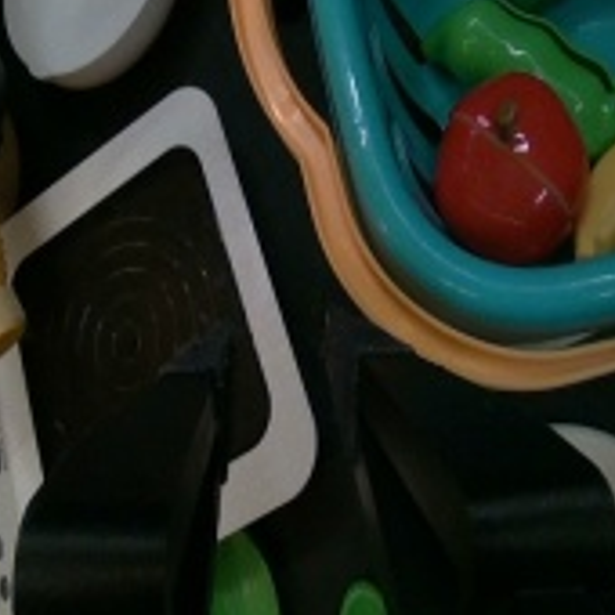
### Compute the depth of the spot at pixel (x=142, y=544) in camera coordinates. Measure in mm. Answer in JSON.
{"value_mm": 71}

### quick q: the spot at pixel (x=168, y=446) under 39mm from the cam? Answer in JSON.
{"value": false}

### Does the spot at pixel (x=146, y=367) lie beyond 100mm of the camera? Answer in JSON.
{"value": true}

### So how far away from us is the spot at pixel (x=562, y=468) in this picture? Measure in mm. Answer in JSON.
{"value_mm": 80}

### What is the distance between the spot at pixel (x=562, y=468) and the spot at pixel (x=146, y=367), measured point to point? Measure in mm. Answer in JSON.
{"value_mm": 215}

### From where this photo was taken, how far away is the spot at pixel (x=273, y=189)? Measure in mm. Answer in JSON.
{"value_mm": 293}

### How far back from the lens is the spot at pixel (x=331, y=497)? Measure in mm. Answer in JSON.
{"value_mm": 264}

